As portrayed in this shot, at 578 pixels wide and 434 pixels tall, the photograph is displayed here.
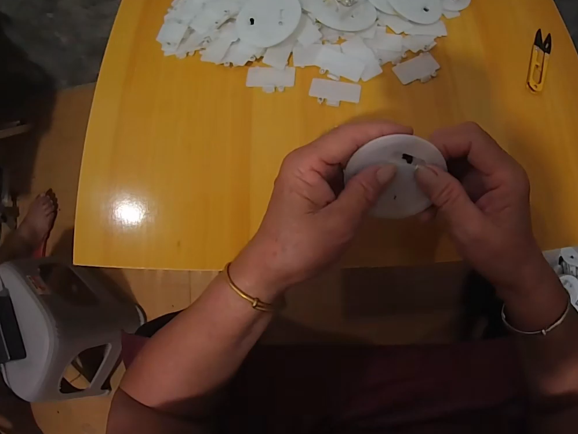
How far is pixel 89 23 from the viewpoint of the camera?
2.351 ft

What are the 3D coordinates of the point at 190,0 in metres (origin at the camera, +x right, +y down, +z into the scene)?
(-0.119, -0.249, 0.350)

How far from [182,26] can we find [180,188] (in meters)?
0.19

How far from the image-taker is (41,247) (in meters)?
0.88

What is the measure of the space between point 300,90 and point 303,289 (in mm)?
538

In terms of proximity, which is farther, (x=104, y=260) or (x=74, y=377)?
(x=74, y=377)

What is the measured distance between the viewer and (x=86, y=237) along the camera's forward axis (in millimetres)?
335

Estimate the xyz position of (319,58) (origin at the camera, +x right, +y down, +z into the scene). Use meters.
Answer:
(0.029, -0.156, 0.327)

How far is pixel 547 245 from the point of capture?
0.28 meters

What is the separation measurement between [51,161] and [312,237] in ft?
3.78

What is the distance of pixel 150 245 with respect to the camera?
0.32m

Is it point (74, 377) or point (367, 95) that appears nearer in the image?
point (367, 95)

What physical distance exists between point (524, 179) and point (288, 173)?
0.14m

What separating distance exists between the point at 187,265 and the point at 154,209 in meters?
0.06

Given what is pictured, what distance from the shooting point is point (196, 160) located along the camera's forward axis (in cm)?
32.9

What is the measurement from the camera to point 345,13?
0.30 metres

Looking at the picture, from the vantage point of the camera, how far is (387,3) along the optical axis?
0.31 metres

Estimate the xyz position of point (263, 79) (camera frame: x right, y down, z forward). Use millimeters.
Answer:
(-26, -134, 332)

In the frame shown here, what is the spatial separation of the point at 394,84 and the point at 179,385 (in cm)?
32.9

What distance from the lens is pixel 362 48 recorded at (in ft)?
1.06
